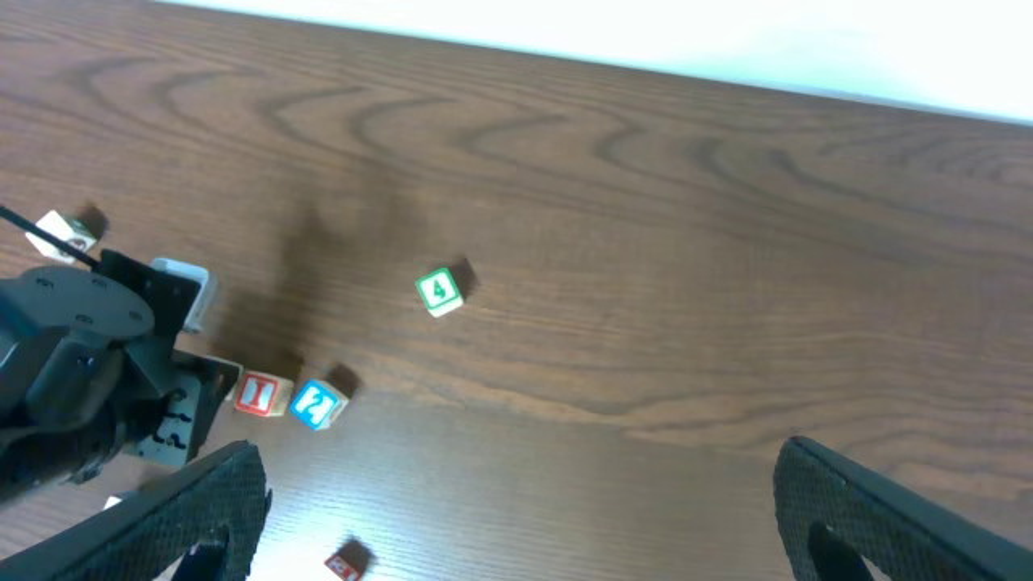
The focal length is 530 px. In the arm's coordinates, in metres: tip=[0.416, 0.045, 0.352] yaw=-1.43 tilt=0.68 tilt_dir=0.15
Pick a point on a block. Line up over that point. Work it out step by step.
Block: pixel (263, 389)
Spot straight below the gripper: (518, 436)
Offset right in the image ≈ -0.208 m
Offset up in the image ≈ 0.037 m
Image right, in the arm's axes = (cos(yaw), sin(yaw)) = (cos(-1.43), sin(-1.43)) = (0.140, -0.990)
Image up, in the arm's axes = (-sin(yaw), cos(yaw)) = (0.990, 0.140)
Move = offset right × image right + offset up × image up = -0.208 × (0.140, -0.990) + 0.037 × (0.990, 0.140) = (0.008, 0.211) m
Target = tip + move = (0.416, 0.045) + (0.008, 0.211) = (0.424, 0.256) m
Length of the move = √(0.008² + 0.211²) = 0.211 m
Lined up before moving (within 0.02 m)? 0.211 ≥ 0.02, so no
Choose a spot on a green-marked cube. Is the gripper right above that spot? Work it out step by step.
Green-marked cube: pixel (439, 289)
Spot straight below the gripper: (518, 436)
Offset right in the image ≈ -0.066 m
Offset up in the image ≈ 0.119 m
Image right, in the arm's axes = (cos(yaw), sin(yaw)) = (cos(-1.43), sin(-1.43)) = (0.140, -0.990)
Image up, in the arm's axes = (-sin(yaw), cos(yaw)) = (0.990, 0.140)
Move = offset right × image right + offset up × image up = -0.066 × (0.140, -0.990) + 0.119 × (0.990, 0.140) = (0.109, 0.082) m
Target = tip + move = (0.416, 0.045) + (0.109, 0.082) = (0.525, 0.127) m
Length of the move = √(0.109² + 0.082²) = 0.136 m
Lined up (within 0.02 m)? 0.136 ≥ 0.02, so no
